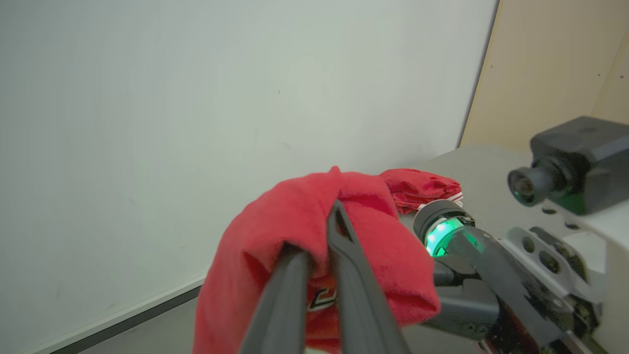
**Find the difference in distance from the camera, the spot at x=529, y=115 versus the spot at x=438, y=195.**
27.8 inches.

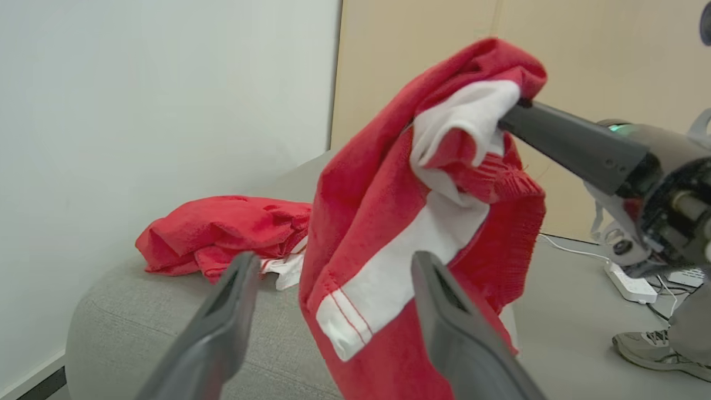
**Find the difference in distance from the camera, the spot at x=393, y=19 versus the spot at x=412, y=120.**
51.6 inches.

